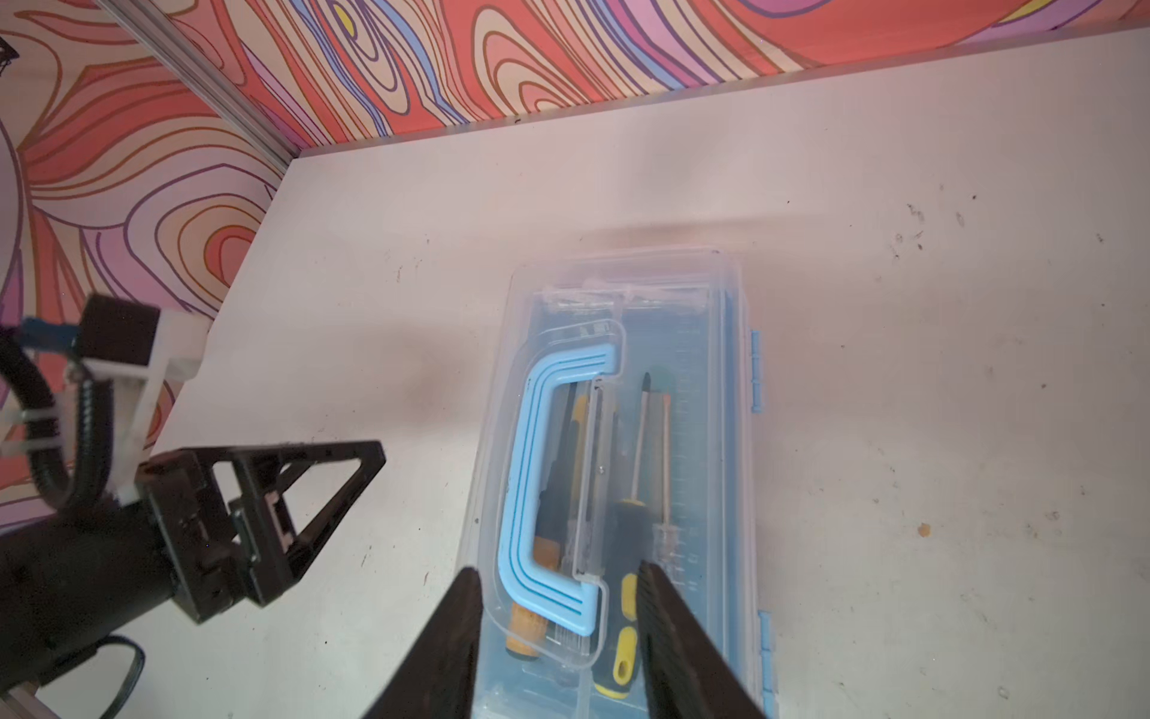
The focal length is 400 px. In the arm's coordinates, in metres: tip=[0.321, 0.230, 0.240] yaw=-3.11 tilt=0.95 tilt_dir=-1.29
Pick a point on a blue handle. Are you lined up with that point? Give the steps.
Blue handle: pixel (529, 474)
Where the gripper would land, going straight down: (652, 570)
Error right in the image ≈ -0.048 m
Error up in the image ≈ 0.046 m
Image right, in the arm's axes = (cos(yaw), sin(yaw)) = (cos(-3.11), sin(-3.11)) = (-1.000, -0.032)
Image up, in the arm's axes = (-sin(yaw), cos(yaw)) = (0.032, -1.000)
Move = error right × image right + error up × image up = -0.048 × (-1.000, -0.032) + 0.046 × (0.032, -1.000) = (0.049, -0.044) m
Target = tip + move = (0.321, 0.230) + (0.049, -0.044) = (0.370, 0.186) m
Length of the move = √(0.049² + (-0.044)²) = 0.066 m
Lined up (within 0.02 m)? 0.066 ≥ 0.02, so no
